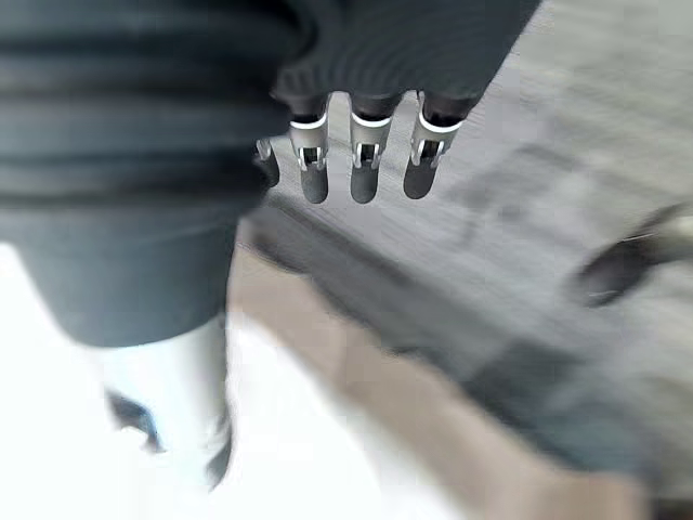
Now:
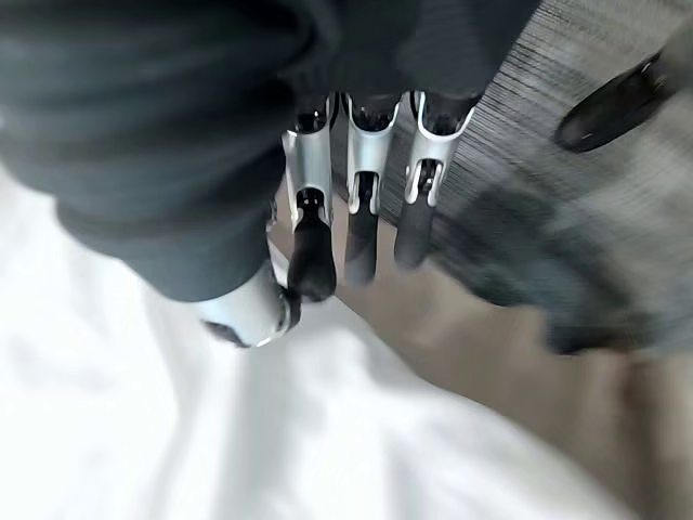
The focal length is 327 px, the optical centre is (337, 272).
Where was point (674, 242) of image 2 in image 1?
out of view
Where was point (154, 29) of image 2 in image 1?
on the gripper
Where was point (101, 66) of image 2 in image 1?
on the gripper
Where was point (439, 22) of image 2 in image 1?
on the gripper
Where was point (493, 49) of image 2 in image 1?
on the gripper
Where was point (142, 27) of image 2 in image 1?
on the gripper
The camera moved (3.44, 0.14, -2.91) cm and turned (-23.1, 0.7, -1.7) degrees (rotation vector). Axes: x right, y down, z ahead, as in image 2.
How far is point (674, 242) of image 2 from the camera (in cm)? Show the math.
Same point in image 1: out of view, so can't triangulate
Depth by eye ≈ 49.8 cm
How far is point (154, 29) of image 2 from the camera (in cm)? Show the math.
Same point in image 1: it moves with the camera, so can't triangulate
Depth by eye ≈ 3.8 cm
